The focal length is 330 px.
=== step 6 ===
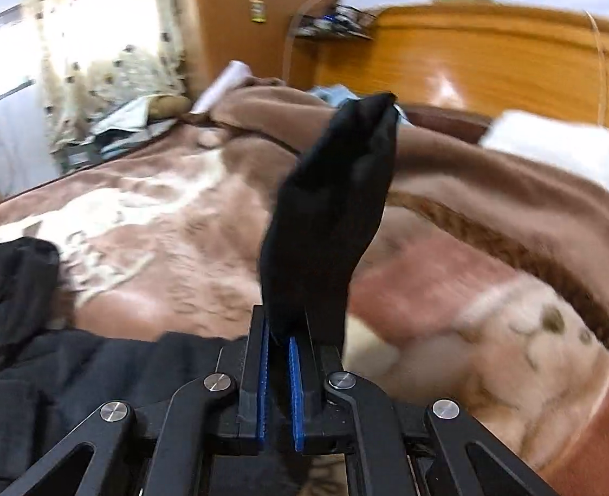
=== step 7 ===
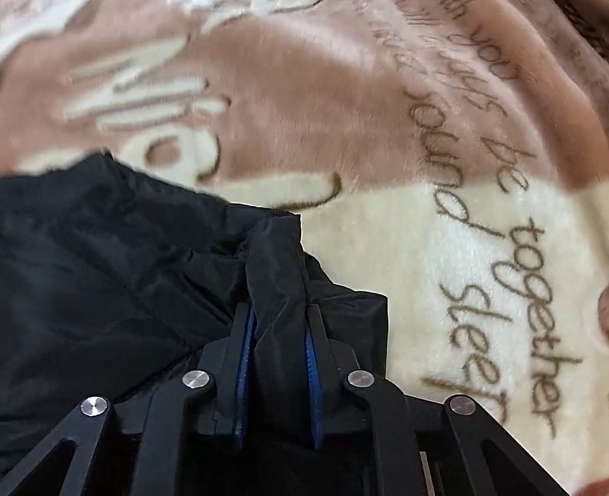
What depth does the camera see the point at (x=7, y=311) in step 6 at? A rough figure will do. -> About 33 cm
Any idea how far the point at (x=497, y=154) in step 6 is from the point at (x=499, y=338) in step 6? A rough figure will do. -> About 30 cm
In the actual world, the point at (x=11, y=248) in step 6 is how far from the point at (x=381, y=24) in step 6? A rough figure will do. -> About 110 cm
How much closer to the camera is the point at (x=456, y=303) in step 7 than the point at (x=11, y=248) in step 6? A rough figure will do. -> 27 cm
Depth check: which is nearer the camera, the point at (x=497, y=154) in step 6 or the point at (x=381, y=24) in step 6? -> The point at (x=497, y=154) in step 6
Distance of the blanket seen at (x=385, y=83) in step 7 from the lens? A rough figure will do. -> About 23 cm
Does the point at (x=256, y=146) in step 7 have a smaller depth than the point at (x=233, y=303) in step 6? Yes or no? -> Yes
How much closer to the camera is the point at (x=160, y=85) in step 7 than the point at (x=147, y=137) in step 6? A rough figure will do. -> 116 cm
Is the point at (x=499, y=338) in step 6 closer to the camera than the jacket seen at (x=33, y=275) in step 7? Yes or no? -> No
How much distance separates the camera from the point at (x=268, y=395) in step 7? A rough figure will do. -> About 10 cm
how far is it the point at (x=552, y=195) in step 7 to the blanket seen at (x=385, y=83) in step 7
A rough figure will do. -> About 16 cm
